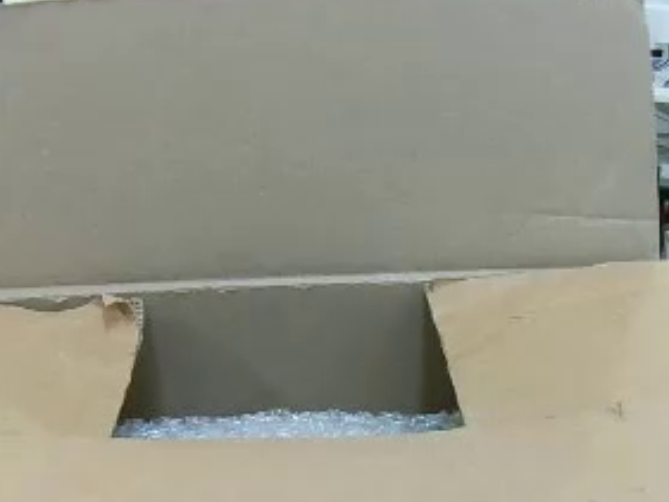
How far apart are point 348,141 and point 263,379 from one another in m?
0.11

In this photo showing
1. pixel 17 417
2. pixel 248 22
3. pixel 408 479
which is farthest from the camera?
pixel 248 22

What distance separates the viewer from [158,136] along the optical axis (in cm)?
35.7

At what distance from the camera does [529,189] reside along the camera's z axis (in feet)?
1.20

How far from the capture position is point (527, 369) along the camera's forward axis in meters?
0.28

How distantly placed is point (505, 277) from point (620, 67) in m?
0.11

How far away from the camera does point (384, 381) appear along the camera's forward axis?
37.3cm

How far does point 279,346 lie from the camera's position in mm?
364

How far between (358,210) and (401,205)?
0.72 inches

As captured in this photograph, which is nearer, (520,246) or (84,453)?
(84,453)

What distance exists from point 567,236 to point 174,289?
17.1cm

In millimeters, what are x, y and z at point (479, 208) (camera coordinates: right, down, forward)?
(62, -19, 367)

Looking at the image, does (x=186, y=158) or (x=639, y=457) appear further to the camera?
(x=186, y=158)

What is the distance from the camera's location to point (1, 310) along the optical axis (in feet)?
1.12

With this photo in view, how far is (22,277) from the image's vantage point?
35.8 centimetres

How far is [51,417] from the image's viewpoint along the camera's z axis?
259 mm

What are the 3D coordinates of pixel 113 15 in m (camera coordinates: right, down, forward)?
(-0.092, -0.102, 0.350)

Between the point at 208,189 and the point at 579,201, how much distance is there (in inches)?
6.30

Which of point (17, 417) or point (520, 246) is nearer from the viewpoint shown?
point (17, 417)

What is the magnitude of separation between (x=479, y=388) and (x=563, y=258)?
126mm

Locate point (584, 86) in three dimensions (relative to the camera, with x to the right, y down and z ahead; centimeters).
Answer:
(10.9, -7.3, 36.3)

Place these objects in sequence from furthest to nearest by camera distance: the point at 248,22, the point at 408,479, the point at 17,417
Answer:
the point at 248,22 → the point at 17,417 → the point at 408,479

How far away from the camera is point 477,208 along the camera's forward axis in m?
0.37
